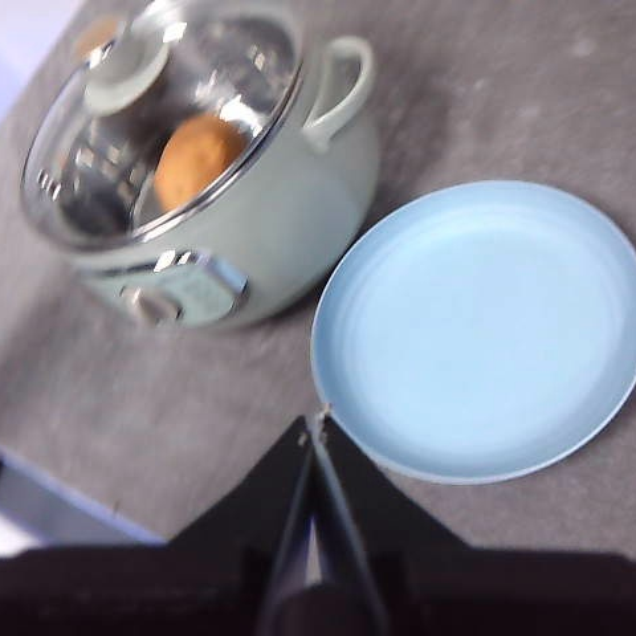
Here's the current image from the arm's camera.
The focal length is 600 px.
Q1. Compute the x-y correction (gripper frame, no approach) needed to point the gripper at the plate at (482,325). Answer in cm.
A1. right 10.6, down 6.8

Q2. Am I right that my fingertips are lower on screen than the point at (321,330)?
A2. yes

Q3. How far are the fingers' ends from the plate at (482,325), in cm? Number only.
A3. 26.3

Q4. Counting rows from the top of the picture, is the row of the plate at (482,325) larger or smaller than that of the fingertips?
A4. smaller

